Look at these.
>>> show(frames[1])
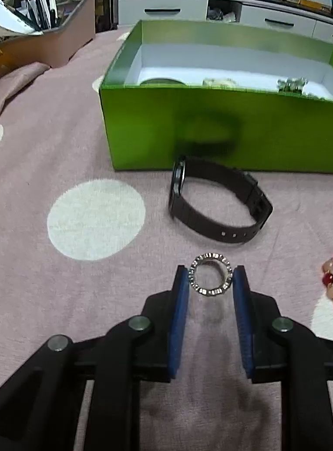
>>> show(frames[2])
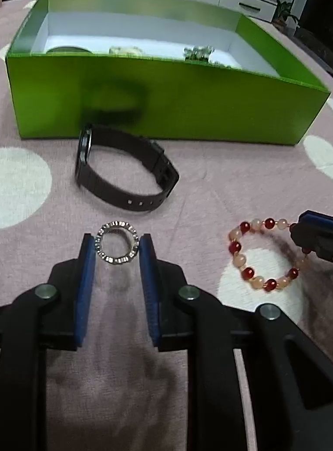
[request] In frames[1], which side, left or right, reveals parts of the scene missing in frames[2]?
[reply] Left
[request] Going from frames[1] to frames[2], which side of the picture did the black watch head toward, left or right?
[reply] Left
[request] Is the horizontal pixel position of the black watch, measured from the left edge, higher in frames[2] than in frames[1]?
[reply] No
